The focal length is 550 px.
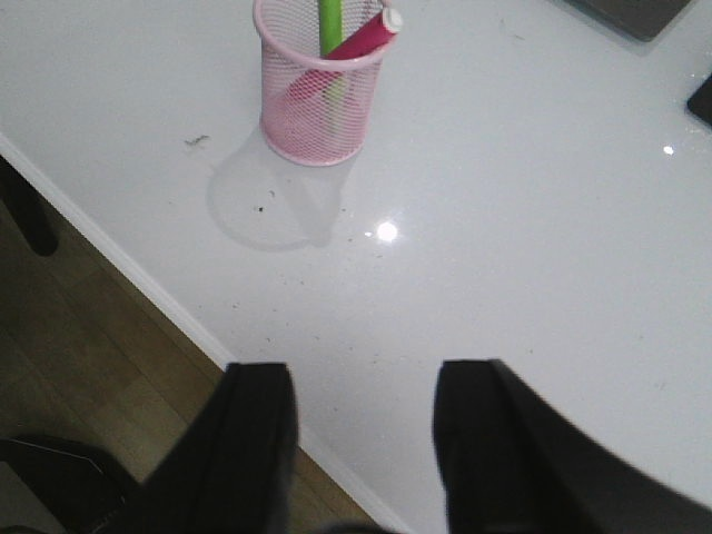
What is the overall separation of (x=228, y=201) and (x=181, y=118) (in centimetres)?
8.2

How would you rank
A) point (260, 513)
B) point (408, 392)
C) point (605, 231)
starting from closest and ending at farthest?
point (260, 513) → point (408, 392) → point (605, 231)

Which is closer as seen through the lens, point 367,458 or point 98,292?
point 367,458

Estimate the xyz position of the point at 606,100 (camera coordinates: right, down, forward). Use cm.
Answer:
(22.2, -13.4, 48.1)

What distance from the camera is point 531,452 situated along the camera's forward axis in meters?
0.086

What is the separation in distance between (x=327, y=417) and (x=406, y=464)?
0.051 m

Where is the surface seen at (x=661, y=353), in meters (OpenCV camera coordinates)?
(0.204, 0.066, 0.366)

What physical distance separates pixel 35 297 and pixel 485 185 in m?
1.024

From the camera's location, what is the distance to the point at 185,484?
80mm

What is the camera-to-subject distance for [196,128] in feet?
1.327

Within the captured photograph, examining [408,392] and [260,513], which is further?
[408,392]

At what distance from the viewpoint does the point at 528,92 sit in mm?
473

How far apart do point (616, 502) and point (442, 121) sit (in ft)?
1.304

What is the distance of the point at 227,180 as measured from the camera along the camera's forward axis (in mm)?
386

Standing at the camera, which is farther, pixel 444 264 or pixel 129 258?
pixel 444 264

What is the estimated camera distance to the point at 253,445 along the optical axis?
8.7cm

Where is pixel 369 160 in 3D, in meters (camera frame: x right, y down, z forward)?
(0.013, -0.070, 0.412)

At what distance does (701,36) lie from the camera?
549 mm

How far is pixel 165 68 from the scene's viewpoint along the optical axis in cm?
43.0

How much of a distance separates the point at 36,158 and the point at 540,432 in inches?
15.24

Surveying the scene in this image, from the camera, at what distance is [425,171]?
1.359ft

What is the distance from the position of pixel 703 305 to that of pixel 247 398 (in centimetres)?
39.4

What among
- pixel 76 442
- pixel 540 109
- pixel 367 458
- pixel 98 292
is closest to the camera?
pixel 367 458
